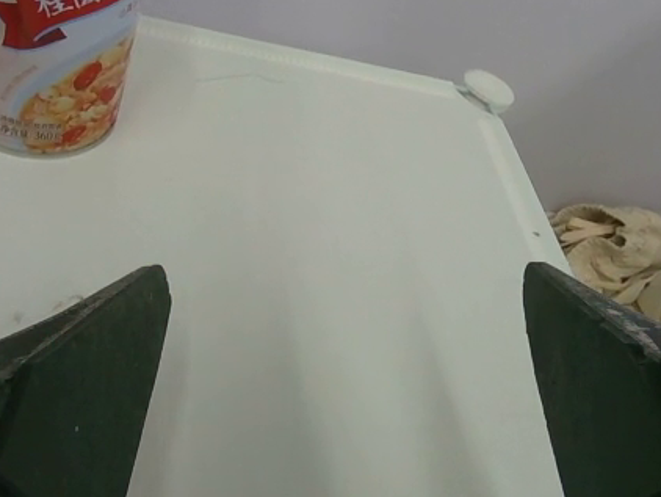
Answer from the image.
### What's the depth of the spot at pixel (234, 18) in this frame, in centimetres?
roughly 47.2 cm

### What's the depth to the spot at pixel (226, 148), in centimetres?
roughly 27.9 cm

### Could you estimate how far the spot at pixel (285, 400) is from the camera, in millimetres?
roughly 214 mm

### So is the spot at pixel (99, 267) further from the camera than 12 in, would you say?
nope

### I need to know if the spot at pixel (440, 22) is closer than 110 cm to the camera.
yep

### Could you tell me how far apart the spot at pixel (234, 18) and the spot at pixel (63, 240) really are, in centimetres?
roughly 30.8 cm

